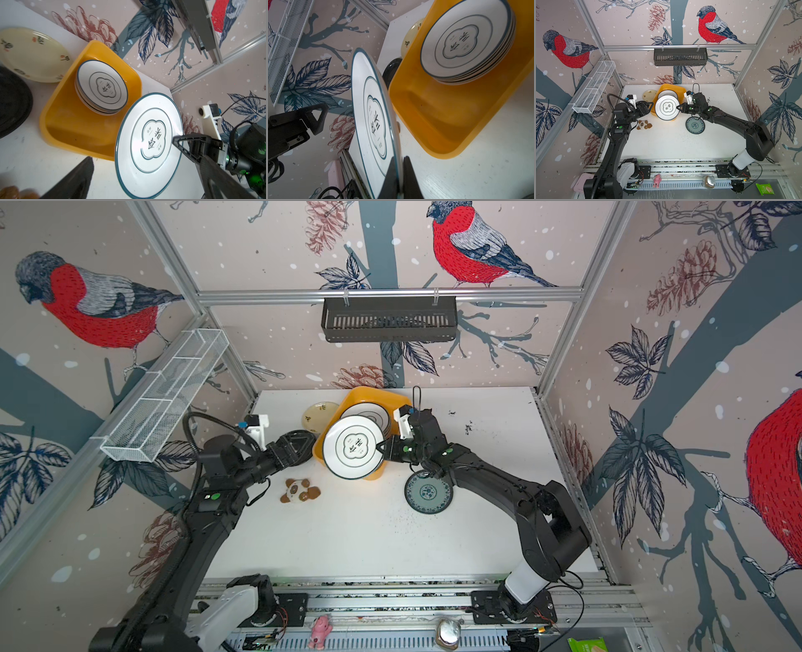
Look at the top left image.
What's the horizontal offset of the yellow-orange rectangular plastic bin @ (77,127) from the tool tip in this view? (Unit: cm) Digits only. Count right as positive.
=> -17.9
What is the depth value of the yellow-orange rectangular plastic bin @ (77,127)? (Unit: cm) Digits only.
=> 29.5
